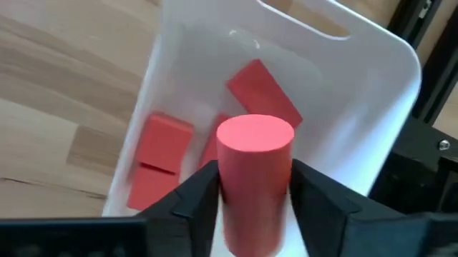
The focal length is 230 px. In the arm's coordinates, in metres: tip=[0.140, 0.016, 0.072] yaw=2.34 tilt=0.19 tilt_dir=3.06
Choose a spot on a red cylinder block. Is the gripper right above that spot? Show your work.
Red cylinder block: at (255, 164)
Where the gripper would land: (256, 169)
Offset right in the picture ≈ -0.007 m
Offset up in the picture ≈ 0.013 m
Picture right, in the arm's axes = (cos(yaw), sin(yaw)) = (cos(2.34), sin(2.34)) = (-0.696, 0.718)
Picture up, in the arm's axes = (-sin(yaw), cos(yaw)) = (-0.718, -0.696)
Move = offset right × picture right + offset up × picture up = -0.007 × (-0.696, 0.718) + 0.013 × (-0.718, -0.696) = (-0.004, -0.014) m
Goal = tip + move = (0.140, 0.016) + (-0.004, -0.014) = (0.136, 0.002) m
Length of the move = √((-0.004)² + (-0.014)²) = 0.015 m
Lined up (within 0.02 m)? 0.015 < 0.02, so yes
